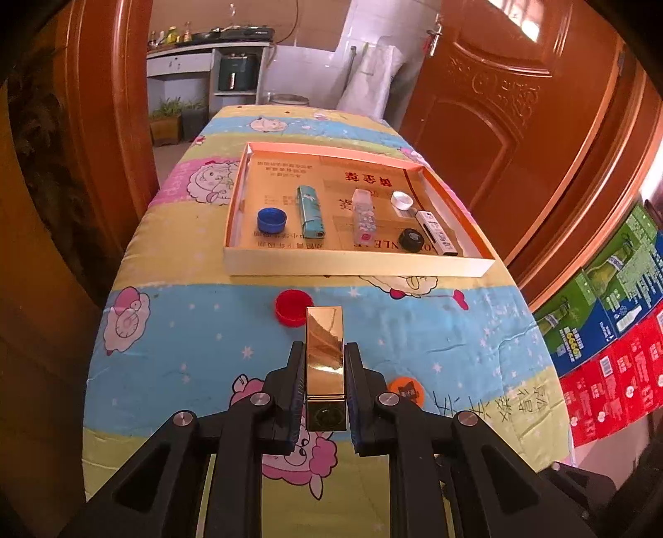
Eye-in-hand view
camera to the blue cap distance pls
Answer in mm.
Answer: 251 millimeters
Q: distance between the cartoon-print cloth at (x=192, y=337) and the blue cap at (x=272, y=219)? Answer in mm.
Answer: 140 millimeters
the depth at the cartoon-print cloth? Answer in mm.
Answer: 172 millimeters
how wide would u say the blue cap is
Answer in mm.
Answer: 29 millimeters
